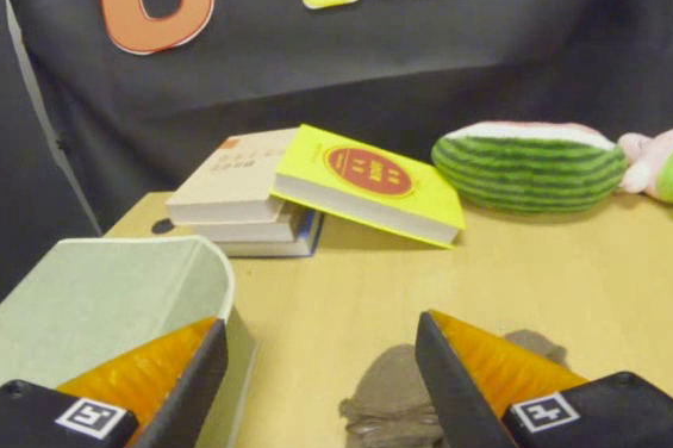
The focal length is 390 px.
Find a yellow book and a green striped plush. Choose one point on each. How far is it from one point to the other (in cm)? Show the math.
Yellow book: at (371, 186), depth ≈ 53.5 cm
Green striped plush: at (519, 166), depth ≈ 49.8 cm
Offset across the image ≈ 21.3 cm
Depth offset = 53.5 - 49.8 = 3.7 cm
Distance = √(offset across the image² + depth offset²) = √(21.3² + 3.7²) = 21.6 cm
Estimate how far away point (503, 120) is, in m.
0.769
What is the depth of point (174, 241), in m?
0.331
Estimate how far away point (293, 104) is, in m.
0.812
